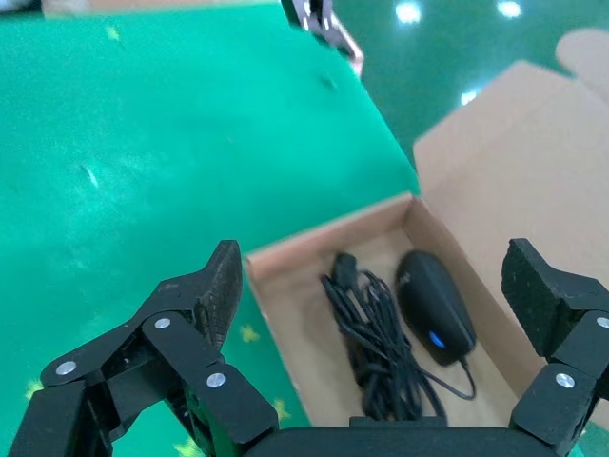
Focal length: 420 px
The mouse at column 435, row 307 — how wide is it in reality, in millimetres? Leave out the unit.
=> 52
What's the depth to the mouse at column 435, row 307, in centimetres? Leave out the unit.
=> 35.4
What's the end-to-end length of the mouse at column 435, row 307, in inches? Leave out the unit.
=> 4.0
